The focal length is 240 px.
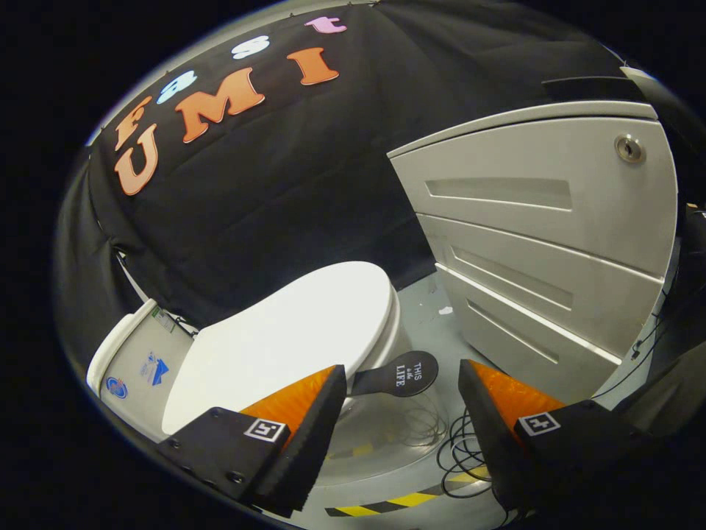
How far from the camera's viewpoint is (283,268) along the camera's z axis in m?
1.20

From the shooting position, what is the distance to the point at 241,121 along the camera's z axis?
74.4 centimetres

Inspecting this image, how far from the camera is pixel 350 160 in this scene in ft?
3.14

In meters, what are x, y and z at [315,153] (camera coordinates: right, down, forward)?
(-0.181, -0.532, 0.911)

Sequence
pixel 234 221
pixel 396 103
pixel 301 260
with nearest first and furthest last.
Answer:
pixel 396 103, pixel 234 221, pixel 301 260

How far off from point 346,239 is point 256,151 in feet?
2.10

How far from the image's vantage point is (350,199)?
1059 mm

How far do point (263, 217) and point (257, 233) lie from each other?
0.10 metres

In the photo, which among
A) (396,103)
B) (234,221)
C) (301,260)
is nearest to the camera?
(396,103)

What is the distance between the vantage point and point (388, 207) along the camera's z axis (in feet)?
3.59

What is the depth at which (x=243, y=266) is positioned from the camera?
1142 mm

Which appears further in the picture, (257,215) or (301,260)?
(301,260)

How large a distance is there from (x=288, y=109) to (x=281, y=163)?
280 mm

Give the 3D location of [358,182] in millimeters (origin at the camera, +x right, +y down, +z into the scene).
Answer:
(12, -418, 1021)

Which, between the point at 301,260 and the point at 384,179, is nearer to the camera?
the point at 384,179

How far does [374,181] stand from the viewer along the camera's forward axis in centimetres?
102.6

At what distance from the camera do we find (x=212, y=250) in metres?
1.06

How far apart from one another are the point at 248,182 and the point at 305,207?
0.969 feet

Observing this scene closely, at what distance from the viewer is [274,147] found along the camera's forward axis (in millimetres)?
859

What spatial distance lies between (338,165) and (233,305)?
3.306 feet

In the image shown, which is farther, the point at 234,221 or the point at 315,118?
the point at 234,221

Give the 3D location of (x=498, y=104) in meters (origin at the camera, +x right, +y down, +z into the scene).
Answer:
(0.583, -0.846, 0.693)

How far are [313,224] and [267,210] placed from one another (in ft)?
0.76
